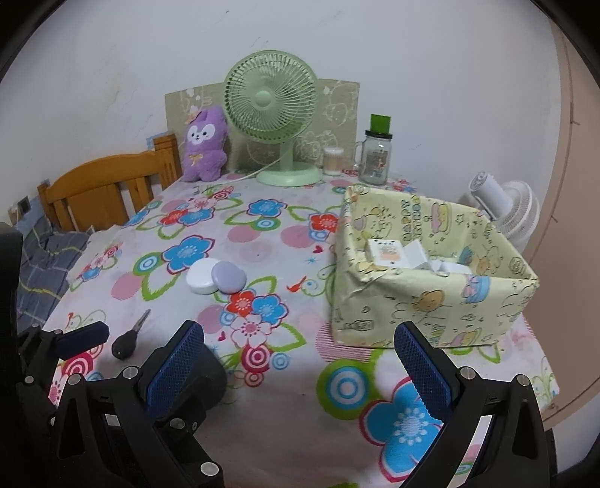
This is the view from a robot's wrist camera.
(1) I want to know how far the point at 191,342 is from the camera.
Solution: About 4 in.
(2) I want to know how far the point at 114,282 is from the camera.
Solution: About 10 in.
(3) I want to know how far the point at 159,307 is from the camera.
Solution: About 9 in.
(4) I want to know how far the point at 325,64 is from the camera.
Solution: About 19 in.
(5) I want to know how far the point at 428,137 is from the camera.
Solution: About 23 in.
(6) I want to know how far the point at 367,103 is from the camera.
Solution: About 21 in.
